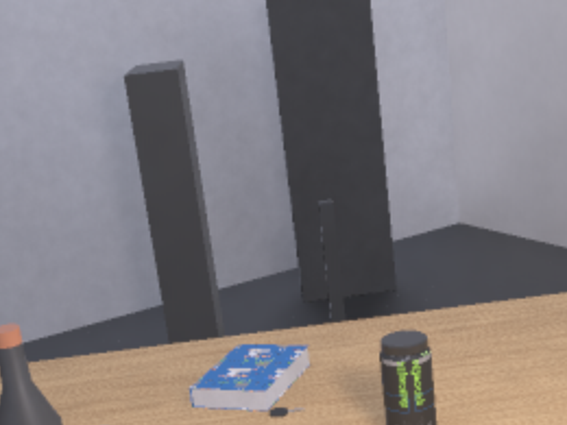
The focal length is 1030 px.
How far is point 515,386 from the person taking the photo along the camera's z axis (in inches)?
59.72

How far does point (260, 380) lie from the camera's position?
1578 millimetres

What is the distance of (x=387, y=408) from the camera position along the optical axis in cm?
137.5

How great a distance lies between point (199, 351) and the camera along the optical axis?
183.4cm

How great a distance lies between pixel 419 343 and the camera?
134.2 cm

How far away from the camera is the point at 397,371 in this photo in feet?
4.406

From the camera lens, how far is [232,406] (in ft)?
5.136

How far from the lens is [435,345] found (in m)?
1.723
